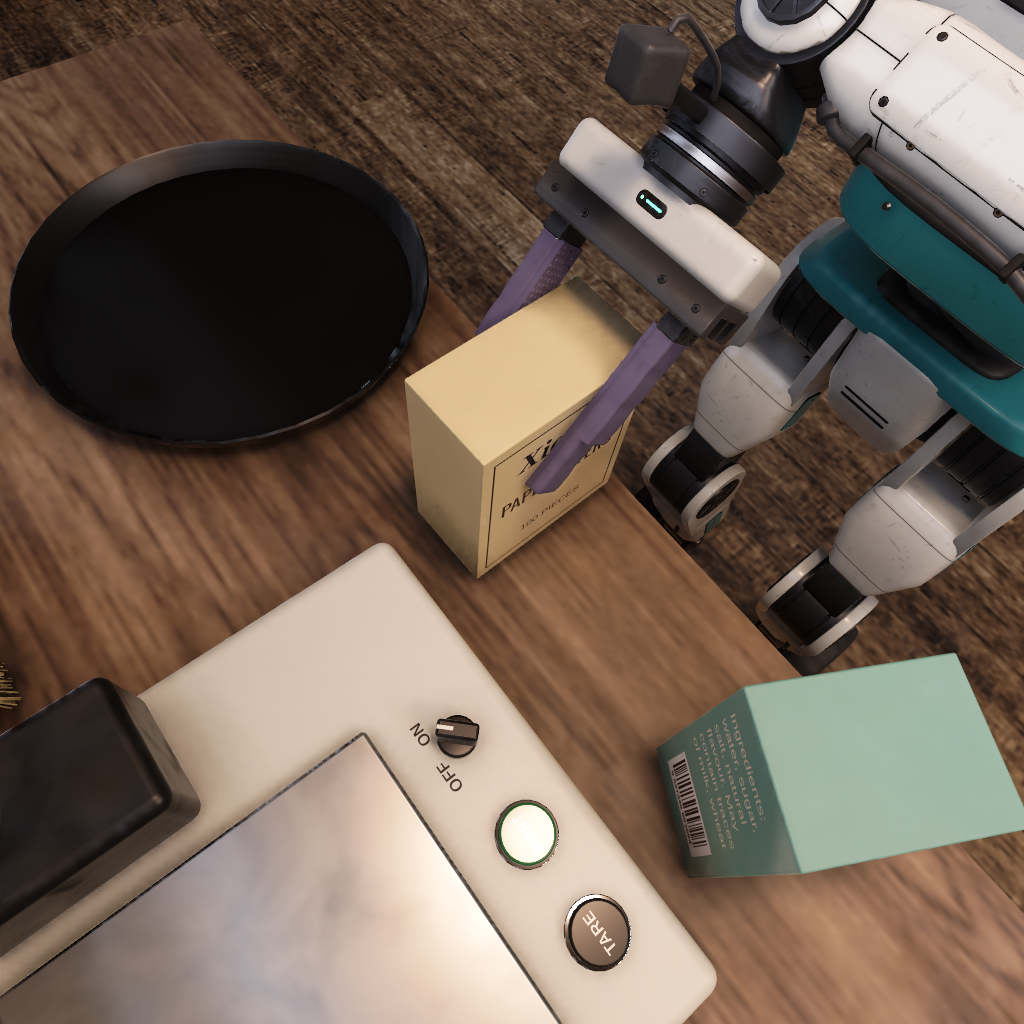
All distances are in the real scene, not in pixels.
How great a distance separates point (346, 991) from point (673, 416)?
1.504 m

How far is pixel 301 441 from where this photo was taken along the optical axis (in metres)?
0.584

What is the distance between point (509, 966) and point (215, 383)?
1.528ft

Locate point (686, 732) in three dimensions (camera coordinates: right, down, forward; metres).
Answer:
(0.101, 0.128, 0.430)

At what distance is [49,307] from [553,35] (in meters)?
2.264

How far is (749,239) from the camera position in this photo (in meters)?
2.004

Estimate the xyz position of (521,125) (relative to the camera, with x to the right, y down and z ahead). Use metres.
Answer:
(0.028, -1.123, 2.153)

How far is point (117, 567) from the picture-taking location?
527mm

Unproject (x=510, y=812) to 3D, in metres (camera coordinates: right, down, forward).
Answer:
(-0.001, 0.166, 0.408)

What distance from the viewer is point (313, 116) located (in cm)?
210.9

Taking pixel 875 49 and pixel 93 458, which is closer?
pixel 875 49

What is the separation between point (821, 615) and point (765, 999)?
65.5 centimetres

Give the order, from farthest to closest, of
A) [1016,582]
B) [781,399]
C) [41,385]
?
[1016,582]
[781,399]
[41,385]

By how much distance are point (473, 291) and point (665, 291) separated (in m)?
1.549

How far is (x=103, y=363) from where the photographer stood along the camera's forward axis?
59.8 centimetres

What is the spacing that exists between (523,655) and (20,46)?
262.6cm

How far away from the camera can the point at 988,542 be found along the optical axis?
1626mm

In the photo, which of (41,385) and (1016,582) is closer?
(41,385)

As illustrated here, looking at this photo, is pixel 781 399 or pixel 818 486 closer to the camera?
pixel 781 399

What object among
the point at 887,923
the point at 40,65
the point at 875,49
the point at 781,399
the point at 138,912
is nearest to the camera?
the point at 875,49

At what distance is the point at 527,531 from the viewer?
1.718ft

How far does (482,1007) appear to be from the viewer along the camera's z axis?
1.196 ft

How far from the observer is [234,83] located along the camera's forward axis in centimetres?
77.3
